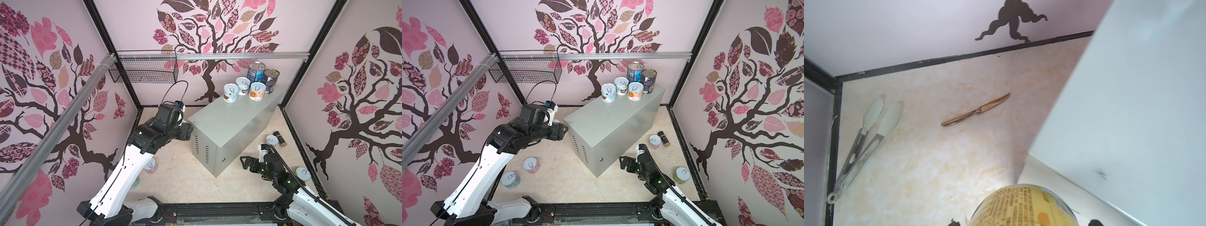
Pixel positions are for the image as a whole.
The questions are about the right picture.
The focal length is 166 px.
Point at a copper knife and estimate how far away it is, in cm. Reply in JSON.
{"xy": [966, 115], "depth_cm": 47.5}
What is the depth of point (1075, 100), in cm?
10.4
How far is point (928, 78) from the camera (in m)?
0.513
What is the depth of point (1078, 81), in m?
0.109
